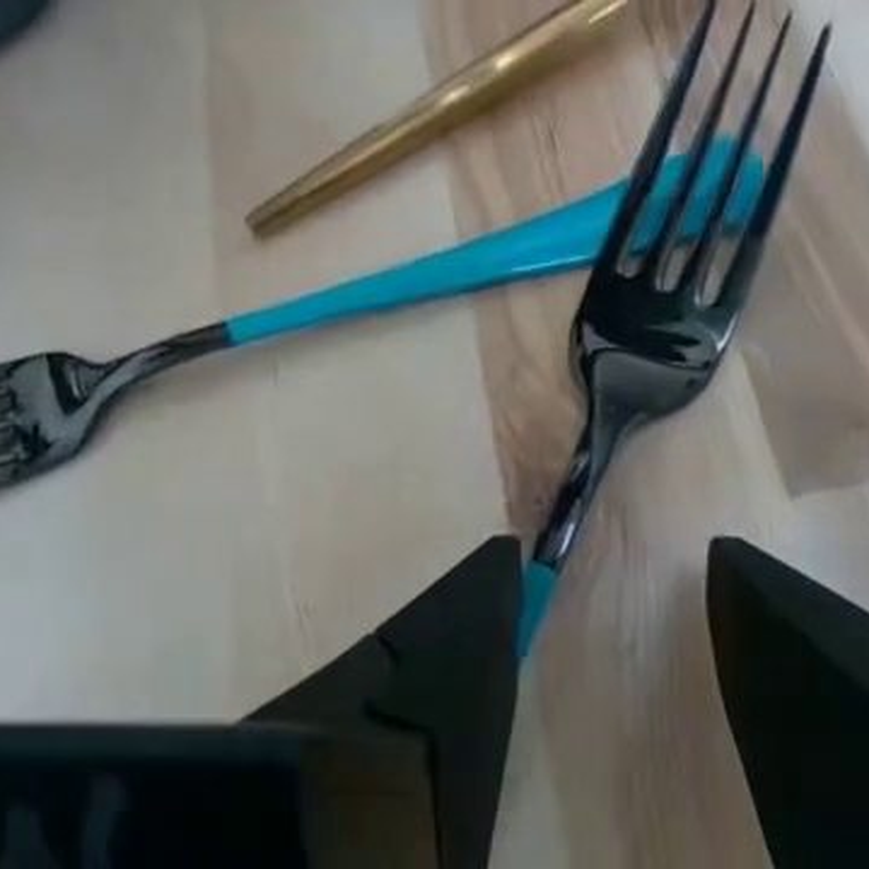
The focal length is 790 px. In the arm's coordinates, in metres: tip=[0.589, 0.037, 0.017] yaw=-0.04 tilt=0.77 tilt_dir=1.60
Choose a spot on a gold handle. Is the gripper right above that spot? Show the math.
Gold handle: at (435, 109)
Spot straight below the gripper: (615, 586)
Error right in the image: about -0.031 m
Error up in the image: about 0.089 m
Image right, in the arm's axes = (cos(yaw), sin(yaw)) = (cos(-0.04), sin(-0.04)) = (0.999, -0.040)
Image up, in the arm's axes = (-sin(yaw), cos(yaw)) = (0.040, 0.999)
Move = error right * image right + error up * image up = -0.031 * (0.999, -0.040) + 0.089 * (0.040, 0.999) = (-0.027, 0.090) m
Goal = tip + move = (0.589, 0.037) + (-0.027, 0.090) = (0.562, 0.127) m
Distance to move = sqrt((-0.027)^2 + 0.090^2) = 0.094 m
Lined up (within 0.02 m)? 0.094 >= 0.02, so no
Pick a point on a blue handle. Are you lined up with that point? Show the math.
Blue handle: at (665, 288)
Spot straight below the gripper: (615, 586)
Error right in the image: about 0.009 m
Error up in the image: about 0.047 m
Image right, in the arm's axes = (cos(yaw), sin(yaw)) = (cos(-0.04), sin(-0.04)) = (0.999, -0.040)
Image up, in the arm's axes = (-sin(yaw), cos(yaw)) = (0.040, 0.999)
Move = error right * image right + error up * image up = 0.009 * (0.999, -0.040) + 0.047 * (0.040, 0.999) = (0.011, 0.047) m
Goal = tip + move = (0.589, 0.037) + (0.011, 0.047) = (0.600, 0.084) m
Distance to move = sqrt(0.011^2 + 0.047^2) = 0.048 m
Lined up (within 0.02 m)? 0.048 >= 0.02, so no
